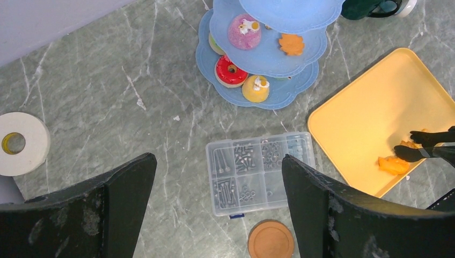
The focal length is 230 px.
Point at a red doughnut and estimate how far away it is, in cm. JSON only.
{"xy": [231, 76], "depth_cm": 45.6}
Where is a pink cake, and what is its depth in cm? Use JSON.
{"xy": [245, 40], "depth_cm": 36.7}
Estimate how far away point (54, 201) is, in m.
0.072
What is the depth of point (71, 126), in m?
0.455
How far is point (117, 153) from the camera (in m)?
0.455
